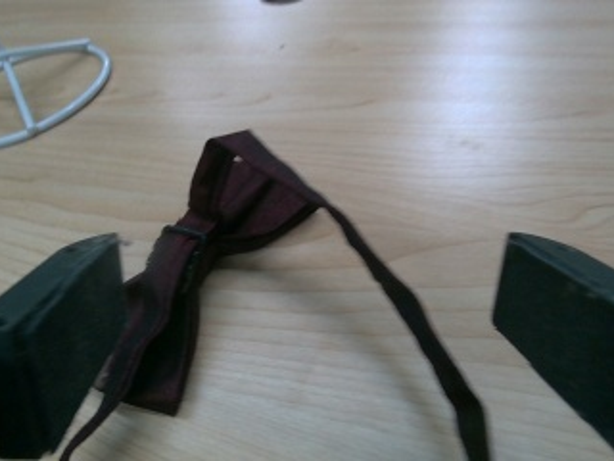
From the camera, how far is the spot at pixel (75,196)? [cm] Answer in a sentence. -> Looking through the camera, the spot at pixel (75,196) is about 22.2 cm away.
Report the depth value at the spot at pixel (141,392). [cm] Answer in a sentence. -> From the viewpoint of this photo, the spot at pixel (141,392) is 14.4 cm away.
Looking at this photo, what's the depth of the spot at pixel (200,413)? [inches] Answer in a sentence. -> The camera is separated from the spot at pixel (200,413) by 5.7 in.
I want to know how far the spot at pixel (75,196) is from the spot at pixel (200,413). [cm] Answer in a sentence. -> The spot at pixel (75,196) and the spot at pixel (200,413) sit about 14.6 cm from each other.
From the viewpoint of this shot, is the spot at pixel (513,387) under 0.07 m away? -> No
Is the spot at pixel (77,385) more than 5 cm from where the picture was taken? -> Yes
